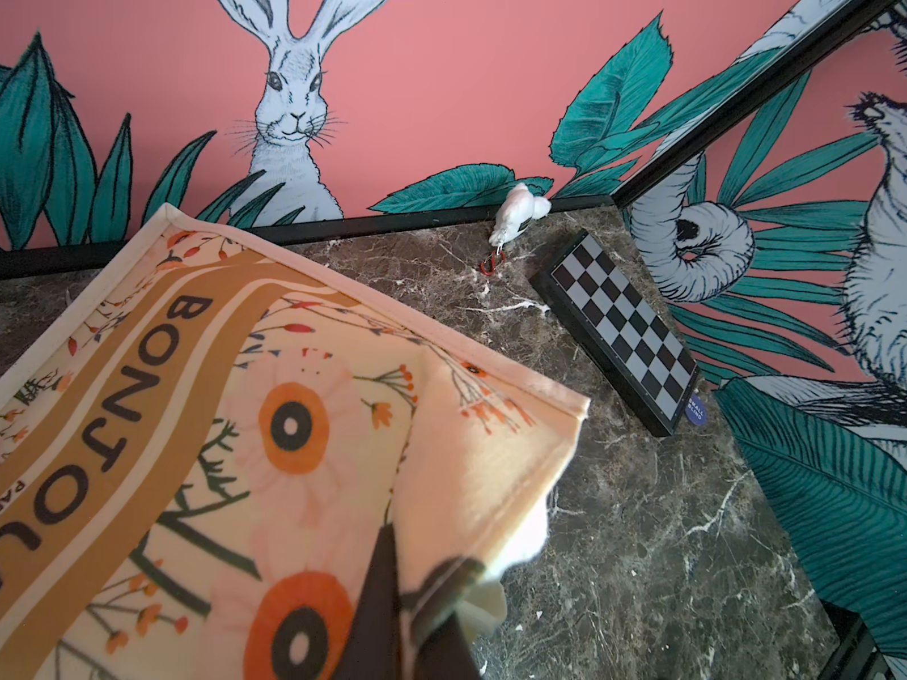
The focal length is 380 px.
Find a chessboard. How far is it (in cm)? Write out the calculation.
Pixel: (601, 307)
Edge pixels: (558, 257), (683, 409)
Apparent size = sqrt((683 - 558)^2 + (409 - 257)^2) = 197 px
Real size ≈ 28.0 cm
Depth = focal length * real size / apparent size = 380 * 28.0 / 197 = 54.0 cm
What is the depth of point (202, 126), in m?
0.325
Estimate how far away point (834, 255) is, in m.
0.537
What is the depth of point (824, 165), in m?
0.529
